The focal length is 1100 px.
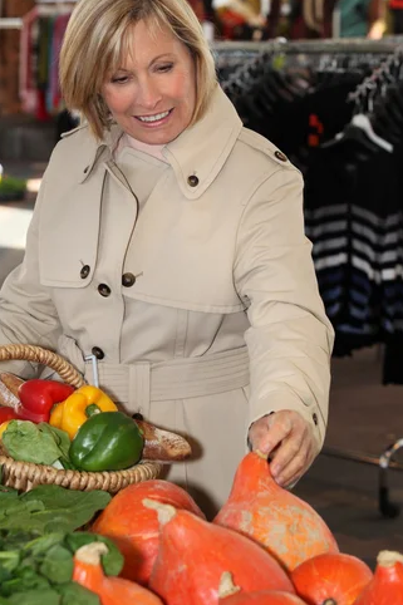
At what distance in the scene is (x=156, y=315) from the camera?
2110mm

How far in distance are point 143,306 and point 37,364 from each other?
254mm

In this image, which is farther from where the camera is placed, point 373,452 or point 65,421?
point 373,452

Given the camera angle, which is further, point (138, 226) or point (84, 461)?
point (138, 226)

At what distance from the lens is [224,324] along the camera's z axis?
214 cm

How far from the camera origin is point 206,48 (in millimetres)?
2045

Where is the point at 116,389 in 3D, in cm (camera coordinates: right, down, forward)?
(-17, 17, 217)

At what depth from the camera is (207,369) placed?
218 centimetres

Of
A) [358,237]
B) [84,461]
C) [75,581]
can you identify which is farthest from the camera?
[358,237]

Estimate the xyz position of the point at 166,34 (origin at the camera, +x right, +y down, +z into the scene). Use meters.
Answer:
(-0.06, -0.48, 1.97)

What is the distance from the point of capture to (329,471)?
4.69 m

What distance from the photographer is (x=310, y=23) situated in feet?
24.9

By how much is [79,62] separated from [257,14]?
6431 mm

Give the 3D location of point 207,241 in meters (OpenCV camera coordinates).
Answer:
(0.01, -0.11, 2.05)

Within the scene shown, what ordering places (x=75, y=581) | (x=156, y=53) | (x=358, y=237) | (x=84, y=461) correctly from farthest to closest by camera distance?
1. (x=358, y=237)
2. (x=156, y=53)
3. (x=84, y=461)
4. (x=75, y=581)

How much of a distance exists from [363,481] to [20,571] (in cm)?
348

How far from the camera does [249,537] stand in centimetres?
141

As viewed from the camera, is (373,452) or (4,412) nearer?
(4,412)

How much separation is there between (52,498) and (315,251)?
2559 mm

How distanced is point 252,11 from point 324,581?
7.30m

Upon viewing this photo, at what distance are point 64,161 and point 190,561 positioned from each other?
1.20m

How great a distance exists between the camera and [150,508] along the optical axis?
1451 millimetres

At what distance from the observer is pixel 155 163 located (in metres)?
2.16
